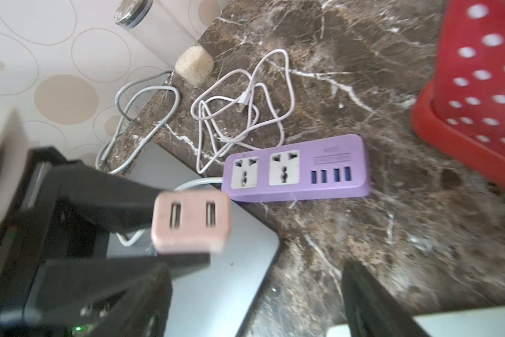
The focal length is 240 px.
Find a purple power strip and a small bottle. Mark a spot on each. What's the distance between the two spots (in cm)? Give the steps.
Purple power strip: pixel (320, 169), depth: about 23.4 cm
Small bottle: pixel (142, 15), depth: about 34.0 cm
Offset across the image: about 29.0 cm
Depth offset = 34.0 - 23.4 = 10.6 cm
Distance = sqrt(offset across the image^2 + depth offset^2) = sqrt(29.0^2 + 10.6^2) = 30.9 cm
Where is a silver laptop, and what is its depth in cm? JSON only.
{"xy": [214, 294], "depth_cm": 25.6}
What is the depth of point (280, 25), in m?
0.399
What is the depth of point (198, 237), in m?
0.123
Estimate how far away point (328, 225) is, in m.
0.240
